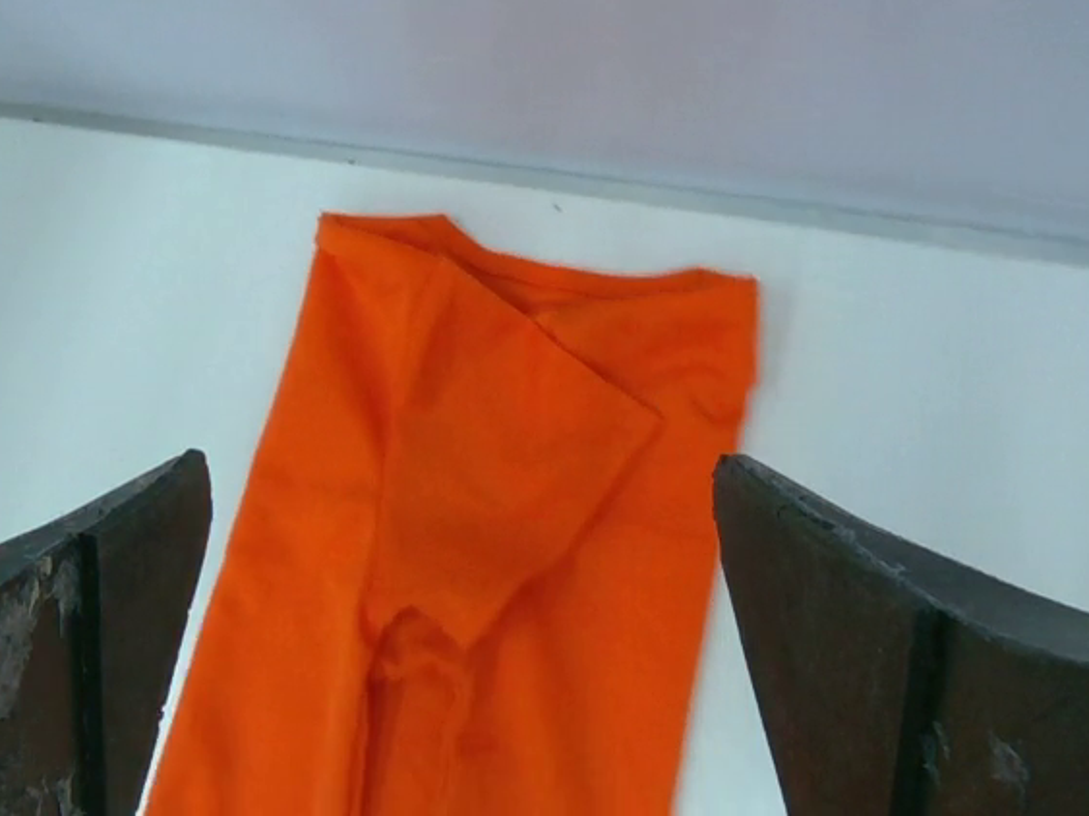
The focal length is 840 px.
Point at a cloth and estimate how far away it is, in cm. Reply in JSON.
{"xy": [443, 662], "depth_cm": 37.3}
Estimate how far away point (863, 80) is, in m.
0.323
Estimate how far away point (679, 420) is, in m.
0.391
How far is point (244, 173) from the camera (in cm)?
49.0
